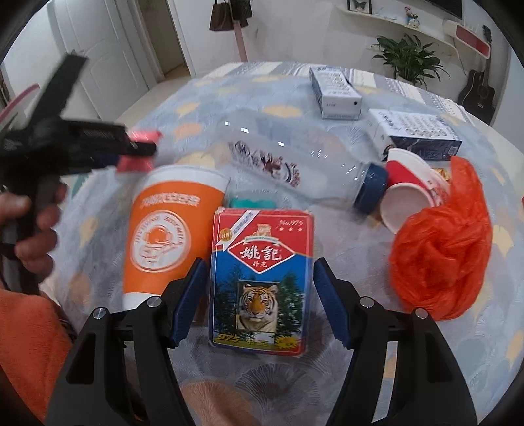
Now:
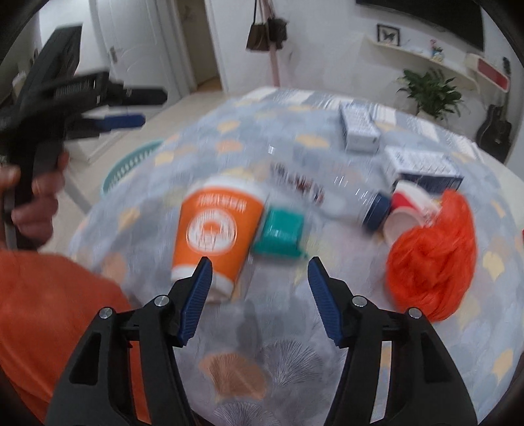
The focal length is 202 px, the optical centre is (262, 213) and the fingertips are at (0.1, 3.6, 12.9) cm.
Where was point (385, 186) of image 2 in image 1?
[375, 155]
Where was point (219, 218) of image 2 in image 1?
[166, 222]
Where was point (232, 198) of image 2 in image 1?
[180, 194]
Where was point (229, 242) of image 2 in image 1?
[181, 251]
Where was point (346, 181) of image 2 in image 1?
[326, 153]
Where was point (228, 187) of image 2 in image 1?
[175, 180]
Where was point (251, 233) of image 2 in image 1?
[209, 235]
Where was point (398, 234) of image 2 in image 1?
[402, 215]
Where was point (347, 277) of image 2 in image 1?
[344, 275]
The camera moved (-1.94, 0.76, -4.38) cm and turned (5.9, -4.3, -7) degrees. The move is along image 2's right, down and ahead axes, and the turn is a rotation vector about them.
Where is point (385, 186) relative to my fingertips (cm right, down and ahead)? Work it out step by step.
Match in image 1: (375, 155)
Lens distortion: too large to triangulate
Estimated depth: about 23.5 cm
Right of the camera: about 16.7 cm
Down from the camera: about -3.6 cm
Offset = (right, down, depth) - fingertips = (16.7, -3.6, 23.5) - (0.1, 3.6, 12.9) = (16.6, -7.2, 10.6) cm
Is that point where the fingertips would close? no
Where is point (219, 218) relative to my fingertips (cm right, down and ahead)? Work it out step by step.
Match in image 1: (166, 222)
Lens distortion: too large to triangulate
Estimated depth: about 17.4 cm
Right of the camera = (x - centre x) * depth / focal length = (219 - 262) * 17.4 / 202 = -3.7 cm
Down from the camera = (y - centre y) * depth / focal length = (218 - 213) * 17.4 / 202 = 0.4 cm
Offset = (right, down, depth) - fingertips = (-3.7, 0.4, 17.4) - (0.1, 3.6, 12.9) = (-3.8, -3.2, 4.5) cm
Is that point where the fingertips would close? no
